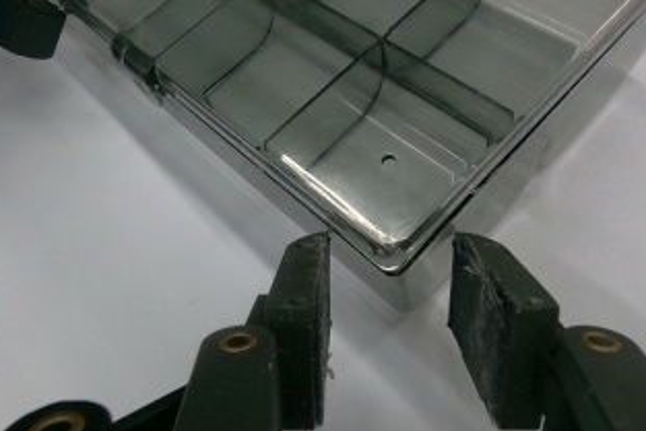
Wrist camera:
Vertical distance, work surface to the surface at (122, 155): 0.0 centimetres
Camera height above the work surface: 12.9 centimetres
